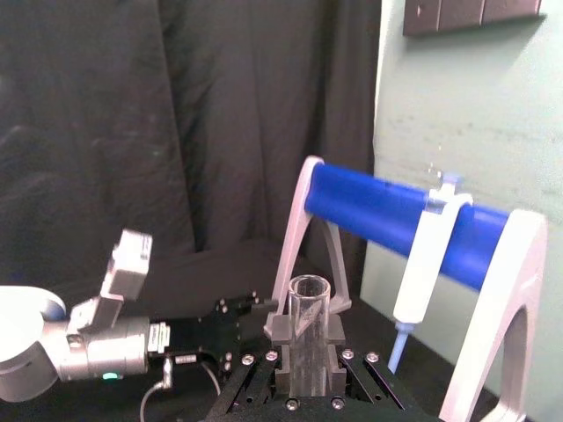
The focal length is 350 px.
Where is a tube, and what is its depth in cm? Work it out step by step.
Pixel: (310, 290)
Opposite edges: (290, 336), (326, 336)
Apparent size = 326 − 290 = 36 px
Real size ≈ 1.4 cm
Distance from the camera = focal length × real size / apparent size = 350 × 1.4 / 36 = 13.6 cm
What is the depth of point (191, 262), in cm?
79.0
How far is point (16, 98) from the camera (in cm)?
57.6
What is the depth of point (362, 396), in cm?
11.9
